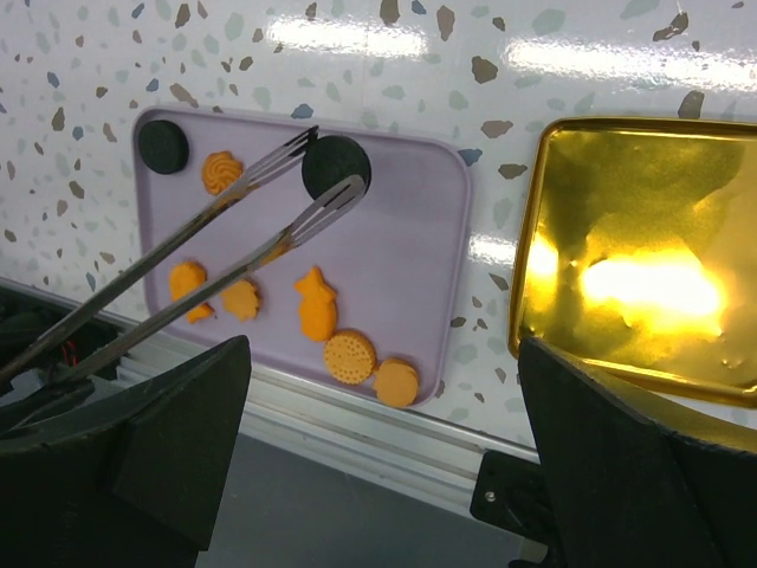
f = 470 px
1. Which side should I shove the orange swirl near x=221, y=170 from, right or left, so it slides out of the frame across the more distant side edge?
A. right
B. left
B. left
2. Suppose the picture is rotated 360 degrees. Which side of the gripper would the orange swirl near x=221, y=170 then be on, right or left?
A. right
B. left
B. left
